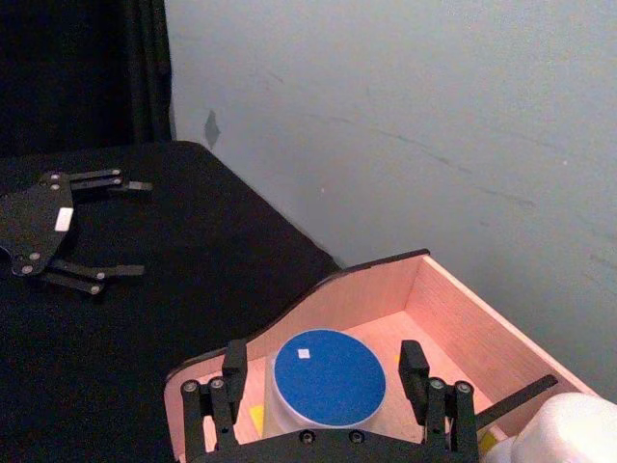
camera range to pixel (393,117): 14 inches
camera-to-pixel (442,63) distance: 12 inches
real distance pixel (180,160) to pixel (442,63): 21 inches
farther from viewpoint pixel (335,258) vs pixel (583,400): pixel (335,258)
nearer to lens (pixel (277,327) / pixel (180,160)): pixel (277,327)
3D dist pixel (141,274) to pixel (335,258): 11 inches
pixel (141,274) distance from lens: 10 inches
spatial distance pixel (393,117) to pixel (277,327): 9 inches
